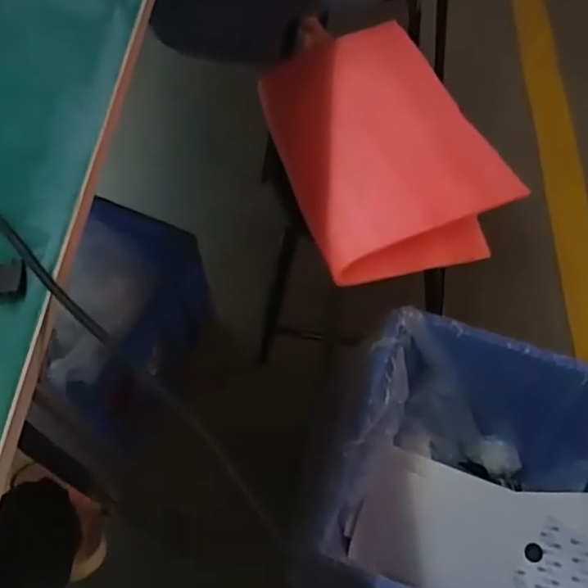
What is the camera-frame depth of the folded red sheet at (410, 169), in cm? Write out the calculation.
Edges: (341, 36), (446, 266)
Real size across the view ~ 38.2 cm
Apparent size = sqrt((446 - 341)**2 + (266 - 36)**2) = 253 px
Focal length ~ 610 px
Depth = focal length * real size / apparent size = 610 * 38.2 / 253 = 92.1 cm
